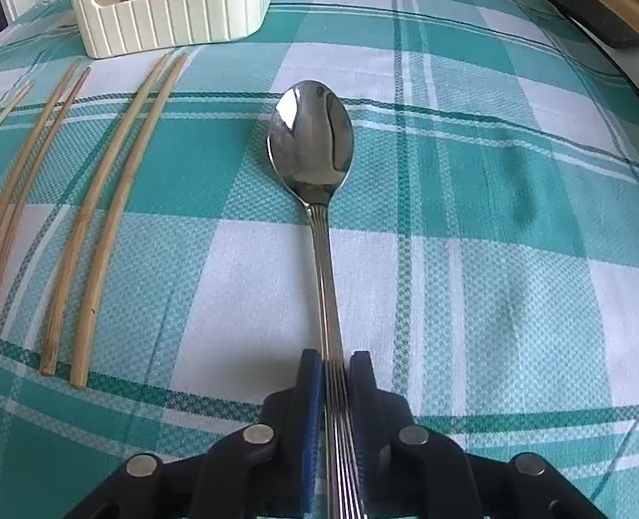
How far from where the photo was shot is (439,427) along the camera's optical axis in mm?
116

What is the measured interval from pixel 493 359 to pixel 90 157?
22.5 cm

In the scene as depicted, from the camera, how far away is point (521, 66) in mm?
255

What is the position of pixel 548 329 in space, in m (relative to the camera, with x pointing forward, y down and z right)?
(0.135, 0.029, 0.095)

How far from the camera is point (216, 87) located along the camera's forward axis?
0.216m

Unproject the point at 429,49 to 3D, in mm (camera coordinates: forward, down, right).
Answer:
(254, -165, 85)

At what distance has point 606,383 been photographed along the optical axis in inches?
4.75

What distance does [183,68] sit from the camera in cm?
23.1

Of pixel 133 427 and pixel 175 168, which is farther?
pixel 175 168

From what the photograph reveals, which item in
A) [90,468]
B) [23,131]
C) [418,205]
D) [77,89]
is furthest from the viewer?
[77,89]

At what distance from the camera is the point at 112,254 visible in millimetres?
148

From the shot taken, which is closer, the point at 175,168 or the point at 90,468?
the point at 90,468

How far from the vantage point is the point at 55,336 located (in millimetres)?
125

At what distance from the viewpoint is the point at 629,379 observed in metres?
0.121

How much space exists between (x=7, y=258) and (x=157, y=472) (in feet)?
0.521

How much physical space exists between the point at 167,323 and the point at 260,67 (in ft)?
0.598

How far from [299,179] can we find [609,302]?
0.522ft

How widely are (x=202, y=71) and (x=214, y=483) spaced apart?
24.8 centimetres

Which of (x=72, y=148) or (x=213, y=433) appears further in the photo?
(x=72, y=148)

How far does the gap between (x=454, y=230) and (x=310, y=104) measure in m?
0.091

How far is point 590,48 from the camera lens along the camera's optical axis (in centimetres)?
32.1

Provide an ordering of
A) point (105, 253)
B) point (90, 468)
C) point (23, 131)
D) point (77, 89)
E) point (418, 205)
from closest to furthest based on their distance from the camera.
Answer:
point (90, 468) → point (105, 253) → point (418, 205) → point (23, 131) → point (77, 89)

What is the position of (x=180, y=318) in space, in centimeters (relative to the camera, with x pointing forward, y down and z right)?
(13.5, 2.2, -5.2)
